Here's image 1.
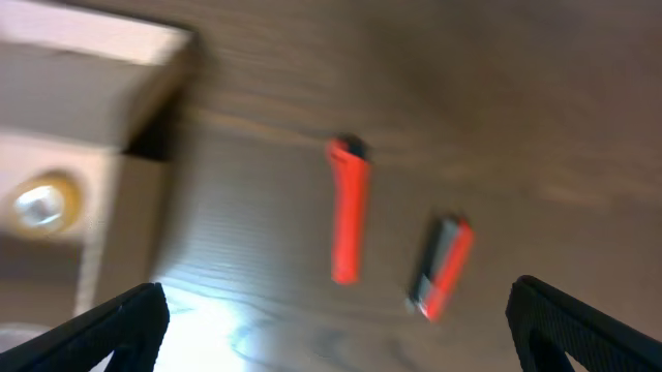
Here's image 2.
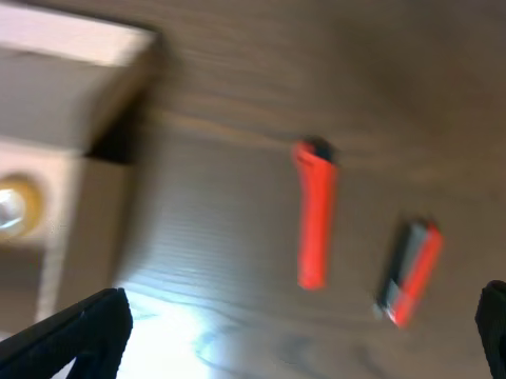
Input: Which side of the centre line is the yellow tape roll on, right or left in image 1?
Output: left
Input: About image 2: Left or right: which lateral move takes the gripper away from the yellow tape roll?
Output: right
